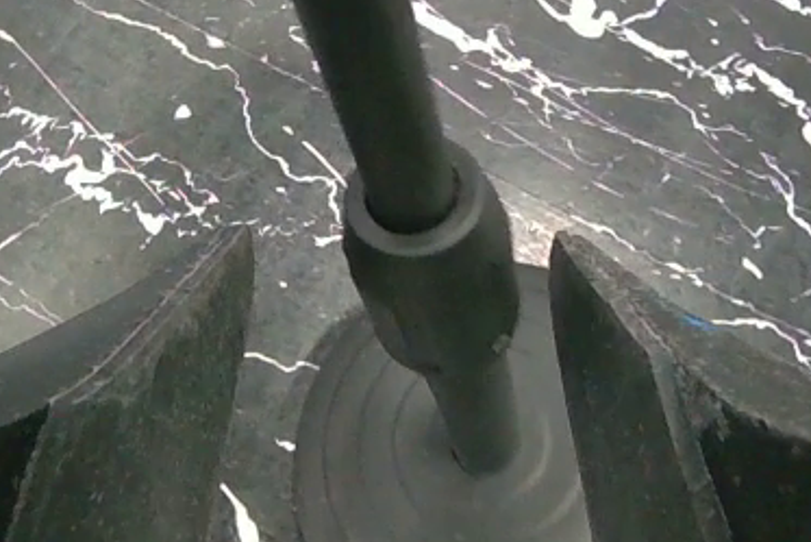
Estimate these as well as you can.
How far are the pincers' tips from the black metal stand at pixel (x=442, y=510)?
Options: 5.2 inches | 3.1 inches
5.2 inches
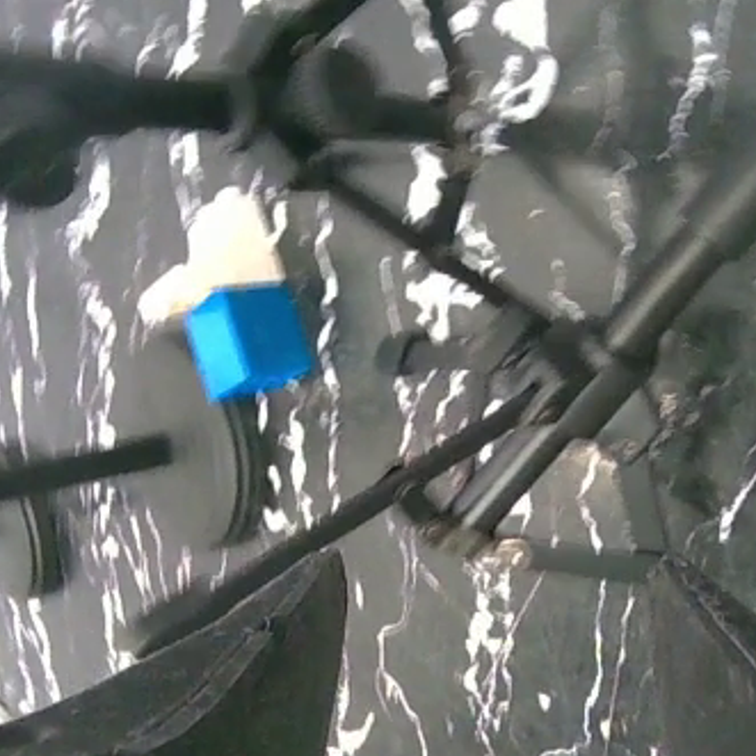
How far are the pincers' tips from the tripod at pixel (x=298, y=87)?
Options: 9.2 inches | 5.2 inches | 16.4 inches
5.2 inches
